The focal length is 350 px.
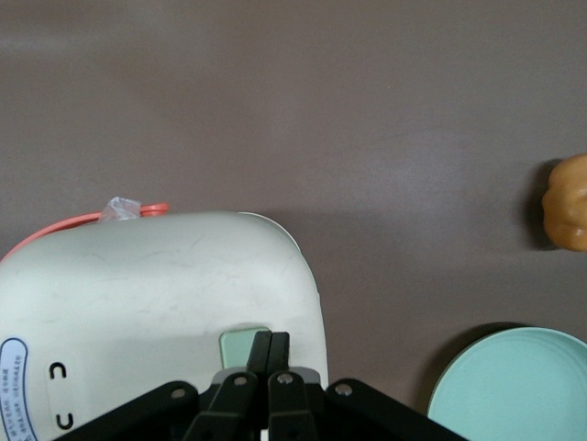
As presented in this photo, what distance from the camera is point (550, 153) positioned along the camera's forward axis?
35.7 cm

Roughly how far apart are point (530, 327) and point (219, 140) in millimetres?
353

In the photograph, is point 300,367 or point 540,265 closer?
point 300,367

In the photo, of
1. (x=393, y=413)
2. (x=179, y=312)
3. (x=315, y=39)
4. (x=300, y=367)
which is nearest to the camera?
(x=393, y=413)

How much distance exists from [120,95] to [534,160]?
42.2 cm

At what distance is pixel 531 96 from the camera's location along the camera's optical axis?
1.166 feet

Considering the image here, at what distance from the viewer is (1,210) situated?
1.145 feet

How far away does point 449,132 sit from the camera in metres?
0.355

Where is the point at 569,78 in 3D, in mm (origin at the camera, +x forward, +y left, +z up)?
(356, -276, 145)

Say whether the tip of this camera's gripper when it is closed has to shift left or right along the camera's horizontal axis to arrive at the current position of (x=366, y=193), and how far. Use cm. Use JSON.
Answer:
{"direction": "right", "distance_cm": 7.9}

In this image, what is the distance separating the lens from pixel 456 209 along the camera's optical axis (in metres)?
0.357

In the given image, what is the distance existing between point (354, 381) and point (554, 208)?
0.318 metres

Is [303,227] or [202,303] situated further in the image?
[303,227]

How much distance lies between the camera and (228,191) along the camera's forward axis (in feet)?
1.159

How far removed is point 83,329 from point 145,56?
0.282 meters

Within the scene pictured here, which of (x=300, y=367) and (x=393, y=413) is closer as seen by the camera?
(x=393, y=413)

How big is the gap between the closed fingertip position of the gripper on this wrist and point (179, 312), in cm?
5.2

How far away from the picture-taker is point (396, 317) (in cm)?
35.9

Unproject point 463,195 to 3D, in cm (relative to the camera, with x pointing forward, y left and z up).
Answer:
(35.7, -16.8, 2.6)

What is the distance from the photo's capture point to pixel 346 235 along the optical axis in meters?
0.356

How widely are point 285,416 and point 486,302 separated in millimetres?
341

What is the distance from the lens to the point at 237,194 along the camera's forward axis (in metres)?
0.353

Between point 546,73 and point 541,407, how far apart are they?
0.340 metres

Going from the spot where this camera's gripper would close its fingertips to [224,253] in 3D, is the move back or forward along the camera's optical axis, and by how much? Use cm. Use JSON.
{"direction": "forward", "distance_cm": 2.2}

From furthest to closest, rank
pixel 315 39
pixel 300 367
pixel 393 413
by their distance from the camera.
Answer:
1. pixel 315 39
2. pixel 300 367
3. pixel 393 413

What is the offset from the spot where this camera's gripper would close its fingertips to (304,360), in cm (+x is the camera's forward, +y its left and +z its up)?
(2.6, -1.3, -1.8)

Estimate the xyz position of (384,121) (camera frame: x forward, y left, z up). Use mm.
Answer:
(354, -87, 100)
